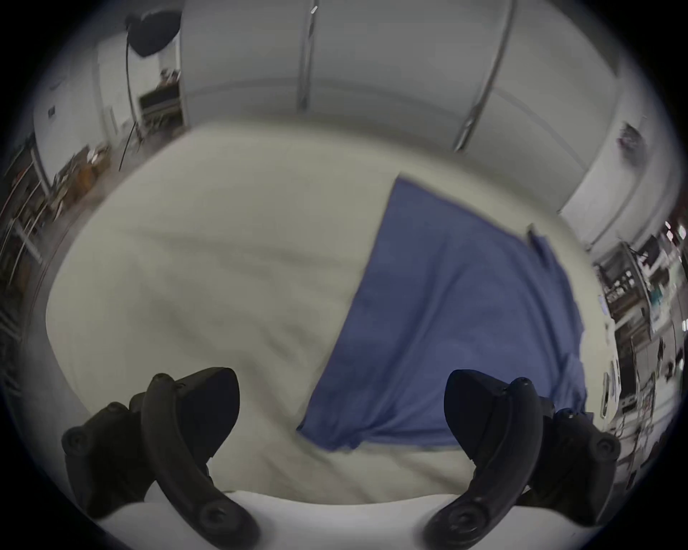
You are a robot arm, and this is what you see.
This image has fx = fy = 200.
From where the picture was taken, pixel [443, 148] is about 67.3 cm away.
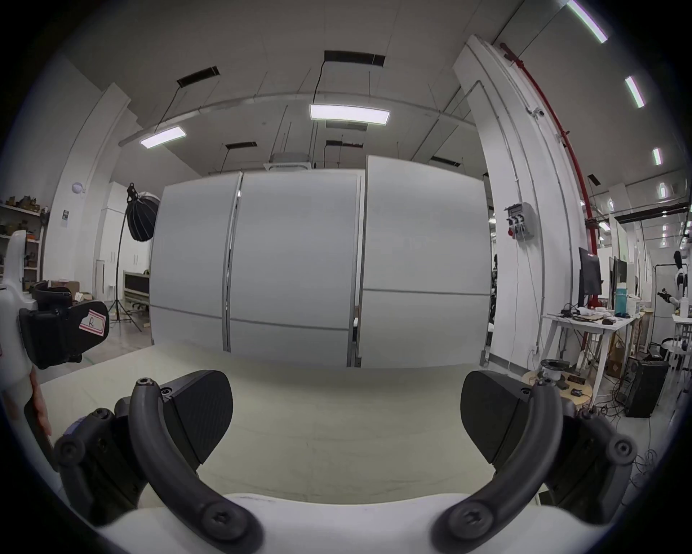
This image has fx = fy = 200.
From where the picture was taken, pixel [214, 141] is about 516.0 cm away.
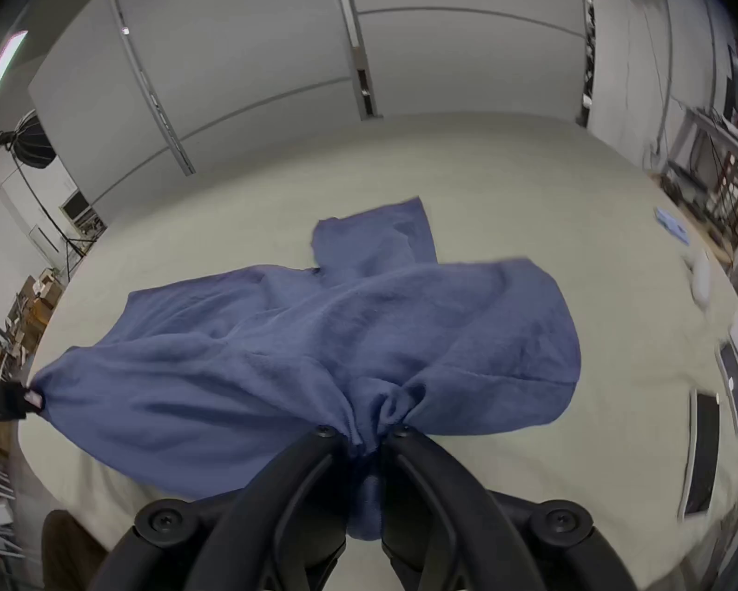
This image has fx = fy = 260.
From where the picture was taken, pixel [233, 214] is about 54.8 cm away.
